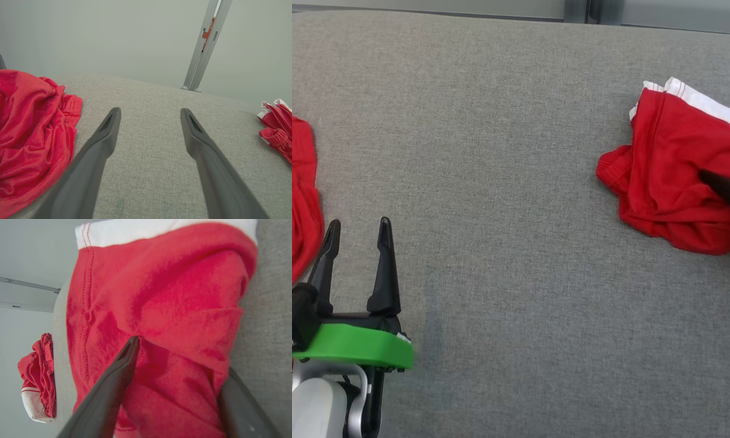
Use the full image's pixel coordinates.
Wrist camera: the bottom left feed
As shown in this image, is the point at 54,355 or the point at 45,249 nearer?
the point at 54,355

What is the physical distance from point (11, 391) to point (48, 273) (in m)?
0.66

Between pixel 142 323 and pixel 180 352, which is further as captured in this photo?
pixel 142 323

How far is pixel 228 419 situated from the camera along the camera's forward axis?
5.8 cm

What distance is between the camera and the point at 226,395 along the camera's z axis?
2.47 inches

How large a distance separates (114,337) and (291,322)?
11.7 centimetres

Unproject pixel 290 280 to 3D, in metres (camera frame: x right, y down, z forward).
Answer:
(0.073, -0.025, 0.067)

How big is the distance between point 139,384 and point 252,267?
0.09m

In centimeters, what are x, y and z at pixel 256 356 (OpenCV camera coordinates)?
(6.1, 1.5, 7.6)

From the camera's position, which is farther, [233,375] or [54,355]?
[54,355]

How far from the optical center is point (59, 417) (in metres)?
0.39

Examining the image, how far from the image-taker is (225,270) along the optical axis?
72 millimetres

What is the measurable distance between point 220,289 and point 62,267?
1.01 metres

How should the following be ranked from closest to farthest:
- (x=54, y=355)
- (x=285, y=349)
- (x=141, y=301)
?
(x=285, y=349) → (x=141, y=301) → (x=54, y=355)

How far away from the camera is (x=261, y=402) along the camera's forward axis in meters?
0.07

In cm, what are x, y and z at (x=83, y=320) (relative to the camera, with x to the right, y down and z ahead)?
(-5.8, -0.8, 14.8)

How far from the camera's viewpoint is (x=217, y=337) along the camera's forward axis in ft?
0.23

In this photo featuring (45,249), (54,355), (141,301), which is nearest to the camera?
(141,301)

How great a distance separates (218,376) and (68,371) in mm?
318

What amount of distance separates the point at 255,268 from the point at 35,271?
1.13 m

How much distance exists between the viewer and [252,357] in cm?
7.7

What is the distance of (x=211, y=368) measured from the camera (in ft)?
0.23

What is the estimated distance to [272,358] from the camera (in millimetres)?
70
